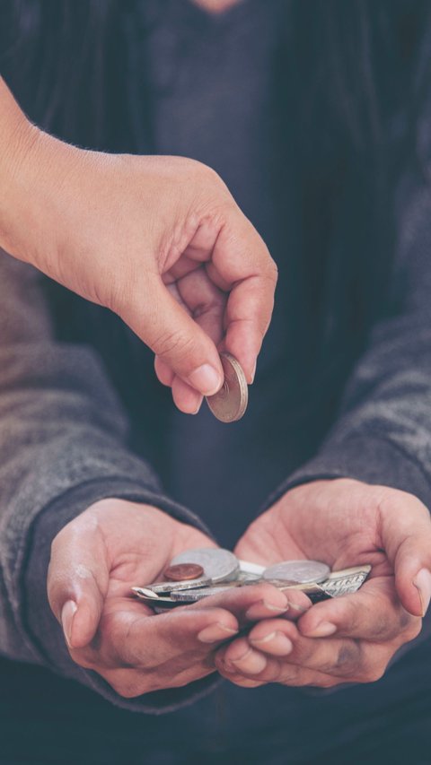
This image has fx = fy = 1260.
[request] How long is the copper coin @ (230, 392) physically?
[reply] about 2.5 cm
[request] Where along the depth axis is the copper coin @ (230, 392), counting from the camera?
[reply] about 48.2 cm
